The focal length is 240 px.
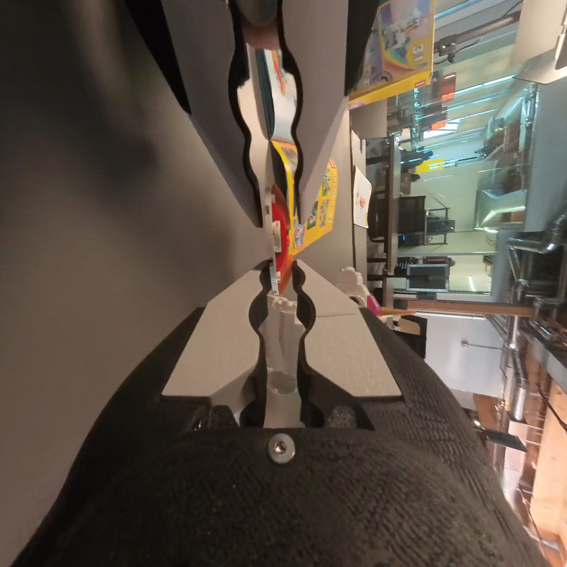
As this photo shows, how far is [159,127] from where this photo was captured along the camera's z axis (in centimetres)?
13.7

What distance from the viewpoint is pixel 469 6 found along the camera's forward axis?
11.259 feet

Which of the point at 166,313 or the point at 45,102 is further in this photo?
the point at 166,313

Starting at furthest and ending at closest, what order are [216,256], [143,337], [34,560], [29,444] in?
[216,256] → [143,337] → [29,444] → [34,560]

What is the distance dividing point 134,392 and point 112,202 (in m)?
0.10

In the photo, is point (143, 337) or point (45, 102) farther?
point (143, 337)

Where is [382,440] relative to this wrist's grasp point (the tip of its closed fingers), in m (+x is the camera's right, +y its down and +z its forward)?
(0.022, 0.047, -0.102)

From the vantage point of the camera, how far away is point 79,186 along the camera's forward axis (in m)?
0.11

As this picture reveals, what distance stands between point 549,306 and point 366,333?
5540 mm

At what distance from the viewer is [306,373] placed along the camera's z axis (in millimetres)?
71

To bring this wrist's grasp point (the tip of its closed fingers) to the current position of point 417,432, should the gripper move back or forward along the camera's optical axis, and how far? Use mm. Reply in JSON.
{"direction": "back", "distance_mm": 97}

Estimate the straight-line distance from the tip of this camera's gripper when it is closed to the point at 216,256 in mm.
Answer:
57

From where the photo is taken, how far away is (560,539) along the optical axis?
4.19 m

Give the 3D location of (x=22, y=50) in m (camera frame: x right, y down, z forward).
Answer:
(-0.098, -0.087, 0.089)

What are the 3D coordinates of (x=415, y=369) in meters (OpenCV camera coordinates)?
(0.039, 0.026, 0.071)

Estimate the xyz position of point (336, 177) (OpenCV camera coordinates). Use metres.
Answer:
(0.083, -0.167, 0.373)

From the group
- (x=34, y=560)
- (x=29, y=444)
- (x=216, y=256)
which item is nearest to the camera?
(x=34, y=560)

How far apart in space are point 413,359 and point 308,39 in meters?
0.12

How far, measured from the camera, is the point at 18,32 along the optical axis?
8.8 centimetres

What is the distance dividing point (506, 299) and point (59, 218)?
6.71 m

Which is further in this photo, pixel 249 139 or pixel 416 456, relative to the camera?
pixel 249 139

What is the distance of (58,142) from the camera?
3.89 inches

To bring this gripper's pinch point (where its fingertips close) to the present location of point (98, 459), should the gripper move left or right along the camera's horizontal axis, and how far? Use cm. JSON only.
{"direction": "left", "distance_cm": 4.0}

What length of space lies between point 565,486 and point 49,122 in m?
7.31

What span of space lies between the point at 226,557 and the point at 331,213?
39.6 centimetres

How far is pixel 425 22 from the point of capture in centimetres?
33.8

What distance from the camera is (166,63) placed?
97 mm
